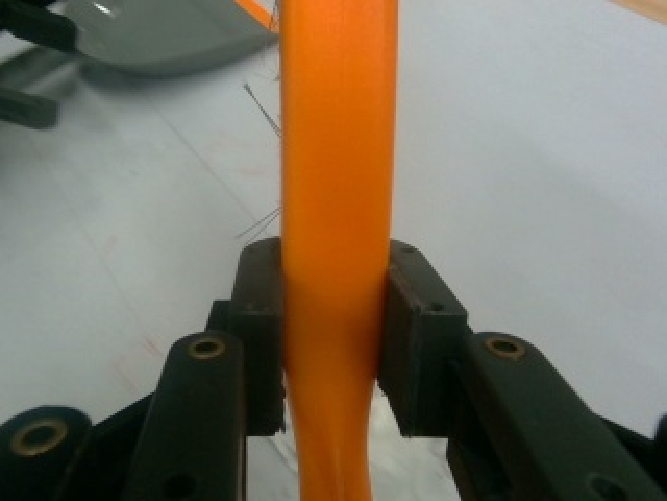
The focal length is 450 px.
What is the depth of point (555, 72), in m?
0.296
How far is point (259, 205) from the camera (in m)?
0.289
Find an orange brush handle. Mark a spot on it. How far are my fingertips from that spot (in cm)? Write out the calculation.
Where the fingertips would meet: pixel (322, 276), depth ≈ 11.2 cm
Orange brush handle: pixel (338, 32), depth ≈ 8.1 cm
Forward = object depth − fingertip depth = 8.1 − 11.2 = -3.1 cm
Right of the fingertips ≈ 0.0 cm
Down from the fingertips ≈ -4.5 cm
Total distance = √(forward² + right² + down²) = √((-3.1)² + 0.0² + (-4.5)²) = 5.5 cm
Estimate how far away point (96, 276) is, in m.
0.284
